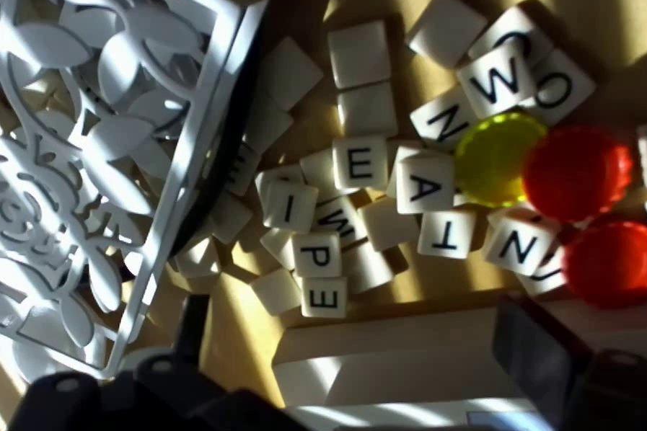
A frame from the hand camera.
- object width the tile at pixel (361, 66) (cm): 1.9
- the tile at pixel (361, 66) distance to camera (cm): 18.0
